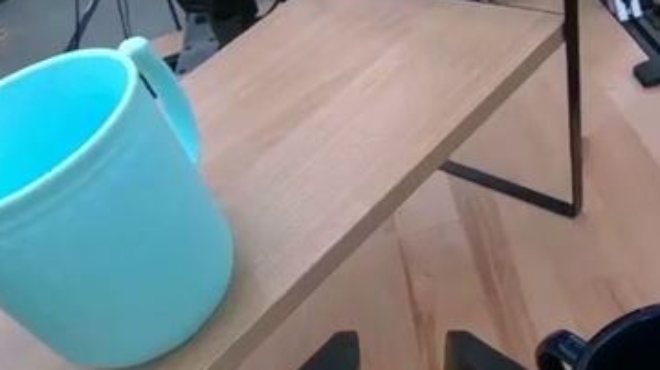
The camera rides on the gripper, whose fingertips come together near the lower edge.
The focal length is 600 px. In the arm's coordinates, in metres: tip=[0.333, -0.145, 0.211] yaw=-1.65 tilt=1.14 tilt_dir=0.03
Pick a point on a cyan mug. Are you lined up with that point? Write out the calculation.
Cyan mug: pixel (48, 191)
Going straight down, the gripper lands: below the image
Error right in the image ≈ -0.089 m
Error up in the image ≈ 0.061 m
Image right, in the arm's axes = (cos(yaw), sin(yaw)) = (cos(-1.65), sin(-1.65)) = (-0.079, -0.997)
Image up, in the arm's axes = (-sin(yaw), cos(yaw)) = (0.997, -0.079)
Move = error right * image right + error up * image up = -0.089 * (-0.079, -0.997) + 0.061 * (0.997, -0.079) = (0.068, 0.084) m
New position = tip + move = (0.333, -0.145) + (0.068, 0.084) = (0.401, -0.061) m
Distance to move = sqrt(0.068^2 + 0.084^2) = 0.108 m
Lined up (within 0.02 m)? 0.108 >= 0.02, so no
